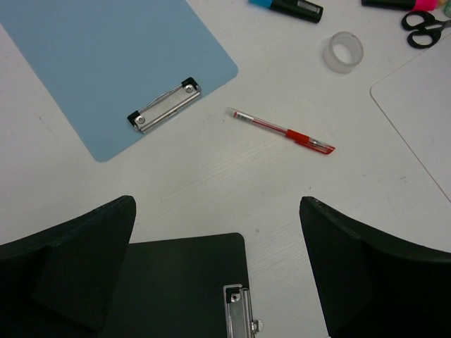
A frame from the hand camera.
Input: If this photo were printed on thin paper and viewed from the front, which side would the blue clipboard located at column 106, row 63 be on, right or left?
[a] left
[b] right
Output: [a] left
Input: To move the blue clipboard located at column 106, row 63 toward the middle of the image, do I slide it left or right?
[a] right
[b] left
Output: [a] right
